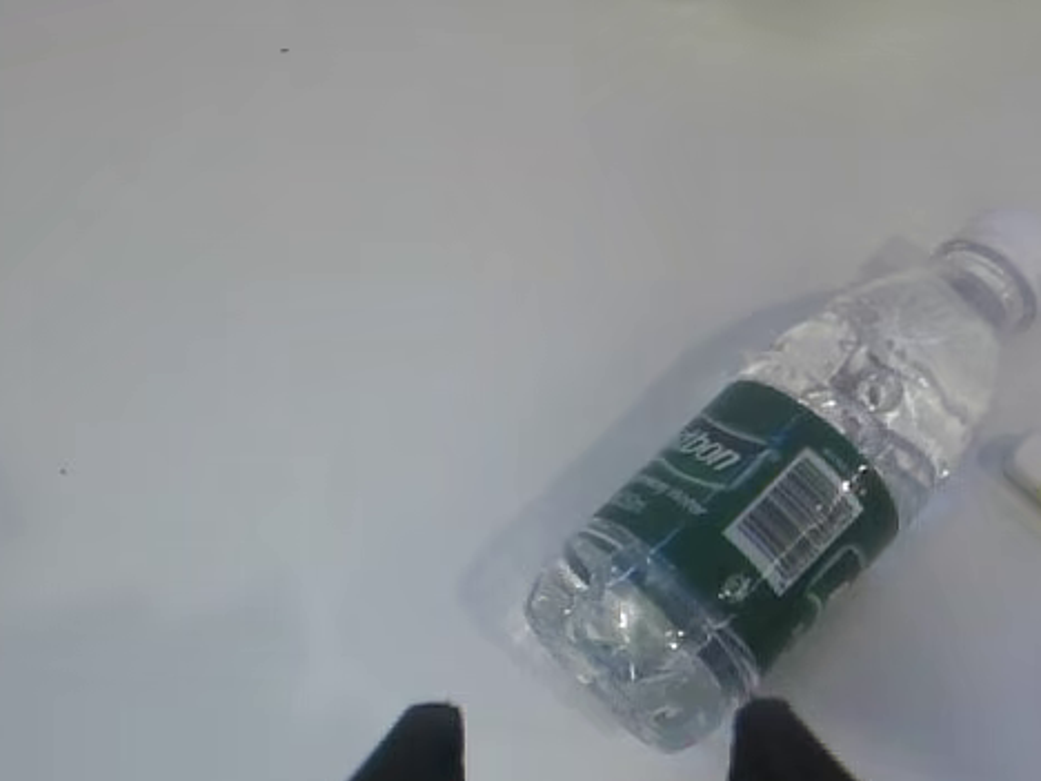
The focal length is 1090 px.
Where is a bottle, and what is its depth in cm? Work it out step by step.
Pixel: (730, 541)
Opposite edges: (737, 379), (892, 534)
Size in pixels = √((892 − 737)² + (534 − 379)²) = 219 px
True size ≈ 5.6 cm
Distance = focal length × true size ÷ size in pixels = 1090 × 5.6 ÷ 219 = 27.9 cm
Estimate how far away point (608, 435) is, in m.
0.330
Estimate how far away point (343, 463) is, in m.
0.328
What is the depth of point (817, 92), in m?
0.370
